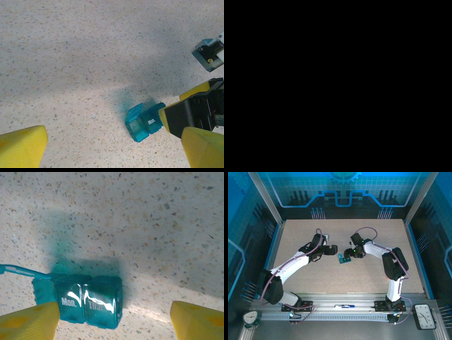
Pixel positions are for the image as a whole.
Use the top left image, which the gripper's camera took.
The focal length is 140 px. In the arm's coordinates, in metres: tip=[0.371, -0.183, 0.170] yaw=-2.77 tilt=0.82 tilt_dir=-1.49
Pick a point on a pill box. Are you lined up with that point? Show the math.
Pill box: at (146, 122)
Going straight down, the gripper lands at: (88, 129)
Gap right in the image ≈ 0.100 m
Gap up in the image ≈ 0.012 m
Image right, in the arm's axes = (cos(yaw), sin(yaw)) = (cos(-2.77), sin(-2.77)) = (-0.932, -0.363)
Image up, in the arm's axes = (-sin(yaw), cos(yaw)) = (0.363, -0.932)
Move = gap right × image right + gap up × image up = 0.100 × (-0.932, -0.363) + 0.012 × (0.363, -0.932) = (-0.089, -0.047) m
New position = tip + move = (0.371, -0.183) + (-0.089, -0.047) = (0.282, -0.230) m
Distance to move = √((-0.089)² + (-0.047)²) = 0.101 m
Lined up (within 0.02 m)? 0.101 ≥ 0.02, so no
